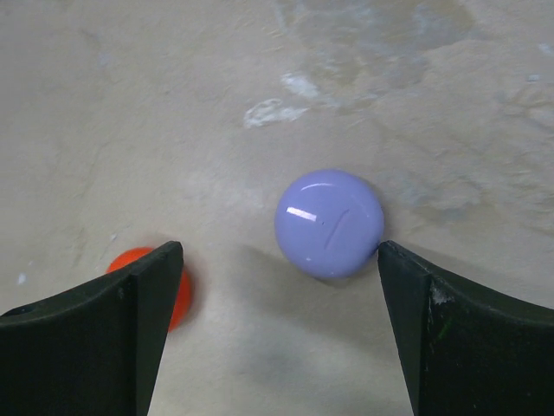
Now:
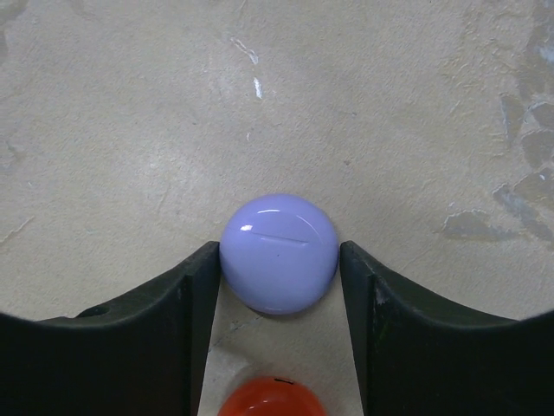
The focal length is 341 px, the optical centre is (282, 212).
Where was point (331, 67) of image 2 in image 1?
[145, 25]
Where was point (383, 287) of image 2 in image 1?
on the gripper
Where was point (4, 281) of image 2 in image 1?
out of view
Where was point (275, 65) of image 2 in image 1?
[109, 38]
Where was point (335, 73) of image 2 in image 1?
[148, 29]
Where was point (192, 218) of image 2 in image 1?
[77, 165]
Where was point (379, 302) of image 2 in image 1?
on the gripper
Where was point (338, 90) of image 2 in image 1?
[152, 41]
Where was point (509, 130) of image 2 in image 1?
[284, 24]
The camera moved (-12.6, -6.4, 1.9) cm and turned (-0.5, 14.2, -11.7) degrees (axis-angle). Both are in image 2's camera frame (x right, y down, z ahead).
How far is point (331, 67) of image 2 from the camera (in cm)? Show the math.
Match in image 1: (145, 25)
Lens distortion: small
With the camera's turn undone = (145, 25) rotated by (0.5, -14.2, 11.7) degrees = (83, -40)
Disparity in x = 83 - 331 = -248 px
Pixels from centre = 83 - 282 = -199 px
Depth = (focal length * move right - pixels from centre * move ahead) / disparity = (341 * (-12.6) - (-199) * 1.9) / (-248) = (-4296.6 - (-378.1)) / (-248) = -3918.5 / (-248) = 15.8 cm
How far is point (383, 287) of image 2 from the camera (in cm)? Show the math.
Match in image 1: it moves with the camera, so can't triangulate
Estimated depth: about 9.2 cm
